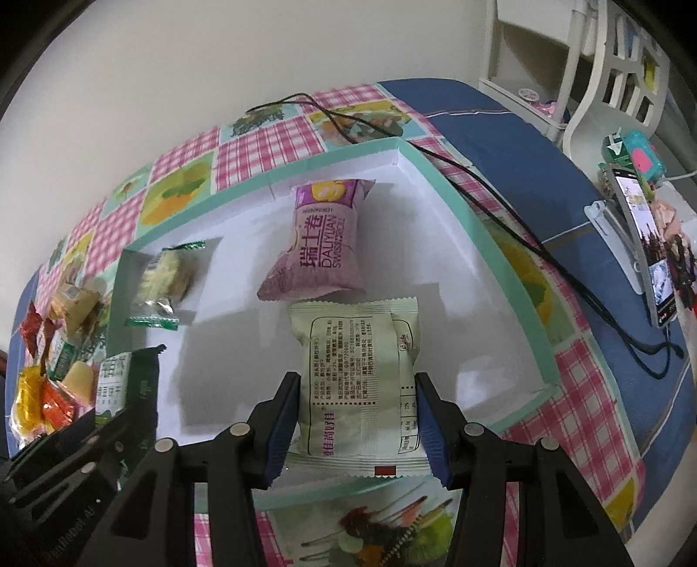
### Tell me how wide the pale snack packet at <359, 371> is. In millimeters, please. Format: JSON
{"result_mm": 47}

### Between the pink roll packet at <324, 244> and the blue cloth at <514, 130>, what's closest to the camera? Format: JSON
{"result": "pink roll packet"}

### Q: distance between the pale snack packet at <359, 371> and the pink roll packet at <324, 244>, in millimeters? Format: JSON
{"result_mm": 74}

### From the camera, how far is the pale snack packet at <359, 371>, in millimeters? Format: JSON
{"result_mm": 110}

